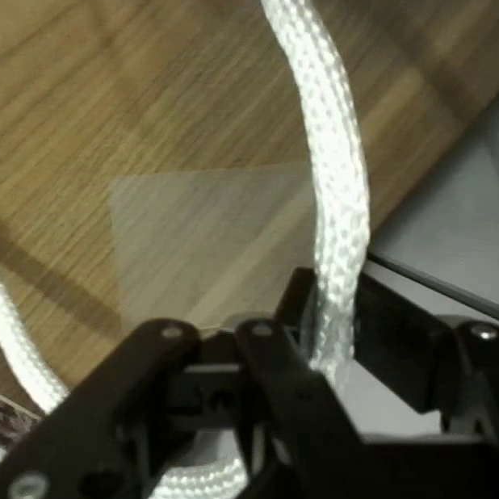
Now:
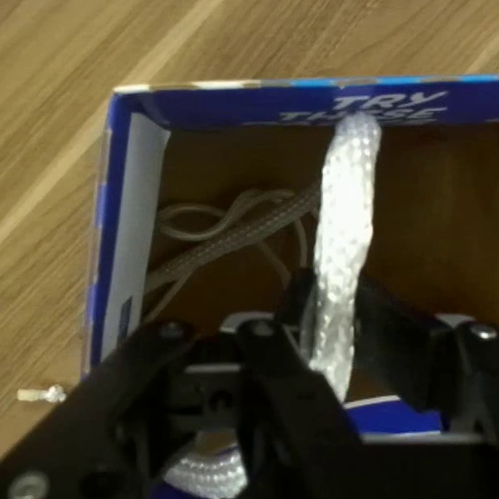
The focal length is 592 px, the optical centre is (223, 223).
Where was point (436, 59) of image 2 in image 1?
out of view
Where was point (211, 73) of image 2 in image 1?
out of view
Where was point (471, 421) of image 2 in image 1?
on the gripper
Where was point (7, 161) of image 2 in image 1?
out of view
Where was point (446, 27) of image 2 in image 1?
out of view
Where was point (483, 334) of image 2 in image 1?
on the gripper
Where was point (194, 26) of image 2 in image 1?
out of view
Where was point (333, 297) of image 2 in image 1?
on the gripper
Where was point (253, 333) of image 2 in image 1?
on the gripper
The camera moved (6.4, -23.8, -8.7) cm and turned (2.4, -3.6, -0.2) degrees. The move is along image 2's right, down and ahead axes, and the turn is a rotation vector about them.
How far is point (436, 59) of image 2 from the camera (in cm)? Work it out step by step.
Same point in image 1: out of view, so can't triangulate
Estimated depth: about 41.5 cm
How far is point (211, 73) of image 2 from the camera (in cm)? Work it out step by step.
Same point in image 1: out of view, so can't triangulate
Estimated depth: about 38.8 cm
